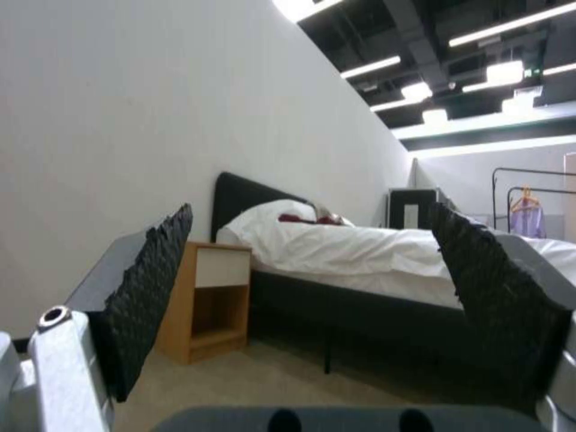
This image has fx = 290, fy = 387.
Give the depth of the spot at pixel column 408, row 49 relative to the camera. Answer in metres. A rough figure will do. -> About 5.24 metres
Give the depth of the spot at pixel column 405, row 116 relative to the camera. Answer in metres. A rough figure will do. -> About 6.79 metres
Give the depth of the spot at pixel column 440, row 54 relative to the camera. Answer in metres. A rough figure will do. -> About 5.21 metres
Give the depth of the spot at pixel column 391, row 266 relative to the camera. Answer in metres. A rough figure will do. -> About 1.25 metres
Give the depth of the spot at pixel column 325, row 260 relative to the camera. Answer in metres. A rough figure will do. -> About 1.46 metres
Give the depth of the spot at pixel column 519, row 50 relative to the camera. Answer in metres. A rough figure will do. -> About 4.89 metres
